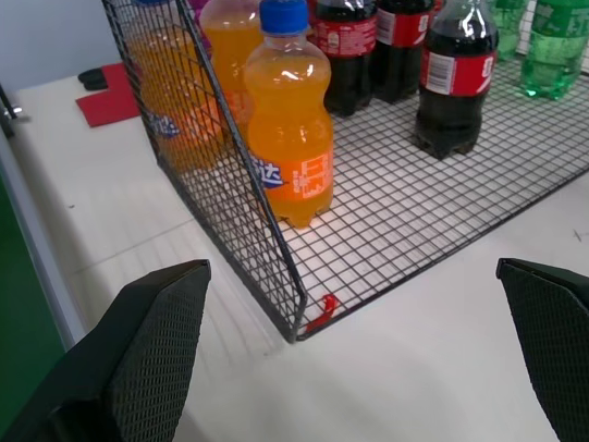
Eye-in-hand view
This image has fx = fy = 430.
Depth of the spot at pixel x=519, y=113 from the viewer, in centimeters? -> 43.9 cm
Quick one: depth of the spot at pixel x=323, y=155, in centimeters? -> 29.7 cm
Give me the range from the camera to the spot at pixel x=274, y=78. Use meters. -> 0.260 m
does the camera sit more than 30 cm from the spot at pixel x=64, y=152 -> Yes
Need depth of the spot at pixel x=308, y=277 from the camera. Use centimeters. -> 29.7 cm
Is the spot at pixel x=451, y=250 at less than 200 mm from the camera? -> No
